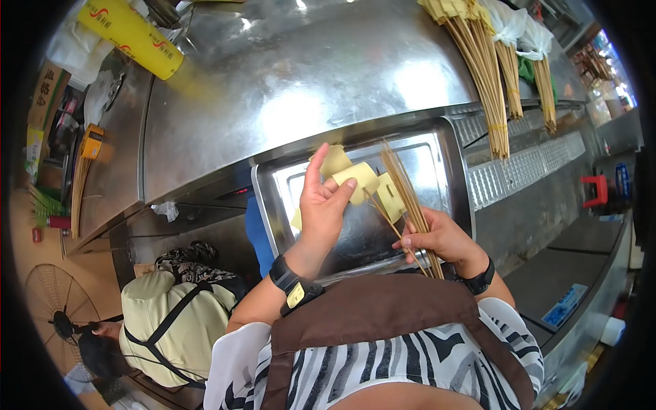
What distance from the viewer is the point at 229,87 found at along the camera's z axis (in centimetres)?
31.8

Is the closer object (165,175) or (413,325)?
(413,325)

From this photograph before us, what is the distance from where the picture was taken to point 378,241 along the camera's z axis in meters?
0.403

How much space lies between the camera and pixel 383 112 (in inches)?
11.35

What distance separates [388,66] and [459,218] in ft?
1.044

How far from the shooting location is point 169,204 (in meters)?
0.412

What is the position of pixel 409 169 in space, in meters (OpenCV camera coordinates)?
(0.153, -0.056, 0.384)

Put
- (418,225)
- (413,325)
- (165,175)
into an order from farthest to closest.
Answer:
1. (165,175)
2. (418,225)
3. (413,325)

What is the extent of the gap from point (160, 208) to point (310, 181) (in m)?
0.413

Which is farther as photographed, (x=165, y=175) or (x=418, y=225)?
(x=165, y=175)

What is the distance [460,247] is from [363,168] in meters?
0.186

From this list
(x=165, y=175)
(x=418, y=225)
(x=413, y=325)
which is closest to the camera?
(x=413, y=325)

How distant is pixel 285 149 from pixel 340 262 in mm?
250

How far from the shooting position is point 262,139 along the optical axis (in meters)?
0.306

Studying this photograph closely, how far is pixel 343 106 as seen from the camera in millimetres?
296

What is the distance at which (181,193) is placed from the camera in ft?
1.298

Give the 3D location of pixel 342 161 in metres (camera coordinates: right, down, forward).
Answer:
(0.022, -0.067, 0.380)

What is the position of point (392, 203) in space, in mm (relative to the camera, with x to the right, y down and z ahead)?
(113, 9, 372)

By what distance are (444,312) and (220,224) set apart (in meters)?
1.166

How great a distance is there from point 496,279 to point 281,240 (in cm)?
39.7

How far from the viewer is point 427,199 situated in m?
0.386

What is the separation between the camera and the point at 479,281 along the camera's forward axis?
26.0cm
